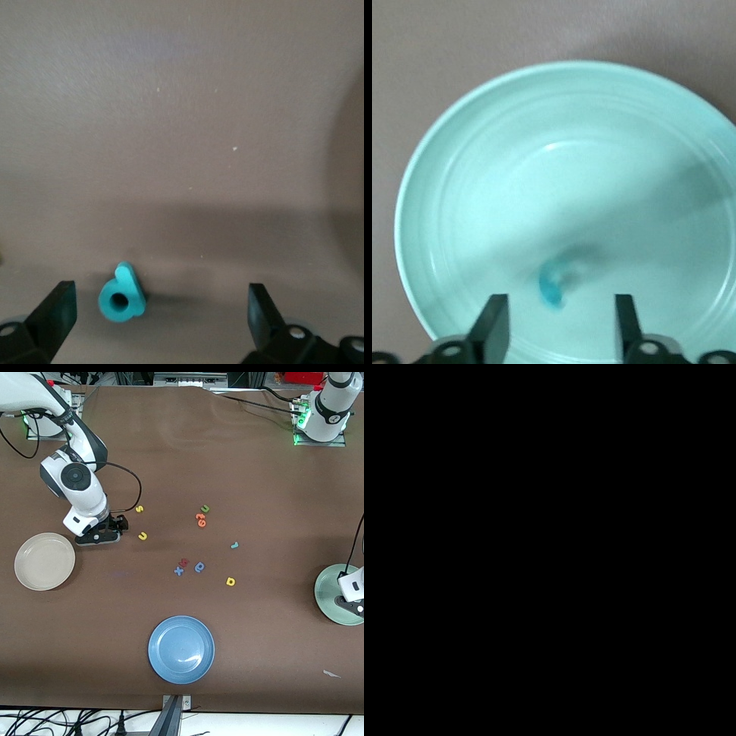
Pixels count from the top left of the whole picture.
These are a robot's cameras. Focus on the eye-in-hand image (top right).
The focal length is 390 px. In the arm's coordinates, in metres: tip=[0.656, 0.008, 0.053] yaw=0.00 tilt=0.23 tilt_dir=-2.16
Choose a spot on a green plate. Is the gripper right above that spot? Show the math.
Green plate: at (460, 182)
Going straight down, the gripper lands at: (578, 253)
Offset right in the image ≈ -0.062 m
Offset up in the image ≈ 0.041 m
Image right, in the arm's axes = (cos(yaw), sin(yaw)) = (cos(0.00), sin(0.00)) = (1.000, 0.000)
Image up, in the arm's axes = (-sin(yaw), cos(yaw)) = (0.000, 1.000)
Move = offset right * image right + offset up * image up = -0.062 * (1.000, 0.000) + 0.041 * (0.000, 1.000) = (-0.062, 0.041) m
Target = tip + move = (0.656, 0.008) + (-0.062, 0.041) = (0.594, 0.049) m
Distance to move = sqrt((-0.062)^2 + 0.041^2) = 0.074 m
Lined up (within 0.02 m)? 0.074 >= 0.02, so no
